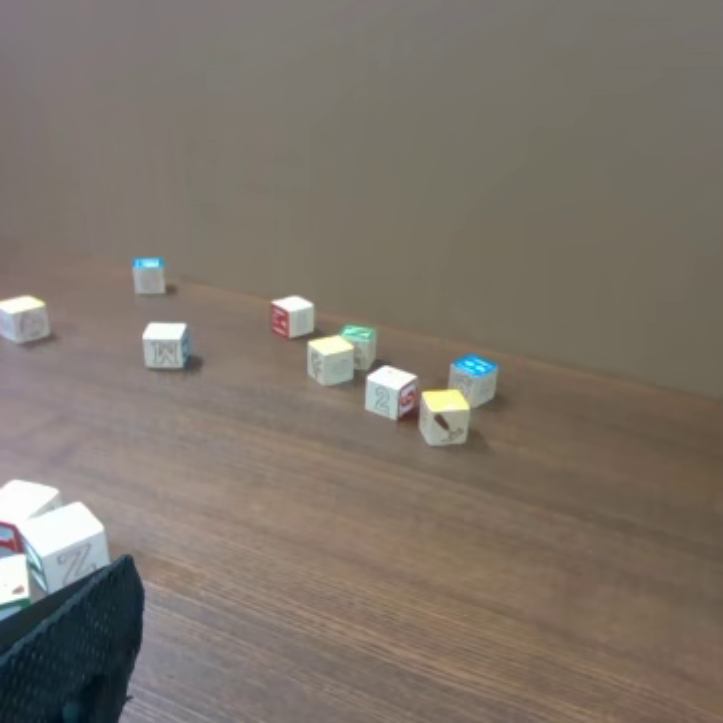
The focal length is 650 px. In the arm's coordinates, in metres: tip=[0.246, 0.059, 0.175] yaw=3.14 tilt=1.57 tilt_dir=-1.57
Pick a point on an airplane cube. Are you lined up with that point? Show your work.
Airplane cube: pixel (25, 499)
Spot straight below the gripper: below the picture
Gap right in the picture: about -0.210 m
Gap up in the picture: about 0.202 m
Picture right, in the arm's axes = (cos(yaw), sin(yaw)) = (cos(3.14), sin(3.14)) = (-1.000, 0.002)
Picture up, in the arm's axes = (-sin(yaw), cos(yaw)) = (-0.002, -1.000)
Move = gap right * picture right + gap up * picture up = -0.210 * (-1.000, 0.002) + 0.202 * (-0.002, -1.000) = (0.210, -0.202) m
Target = tip + move = (0.246, 0.059) + (0.210, -0.202) = (0.456, -0.143) m
Length of the move = sqrt(0.210^2 + (-0.202)^2) = 0.291 m
Lined up (within 0.02 m)? 0.291 >= 0.02, so no
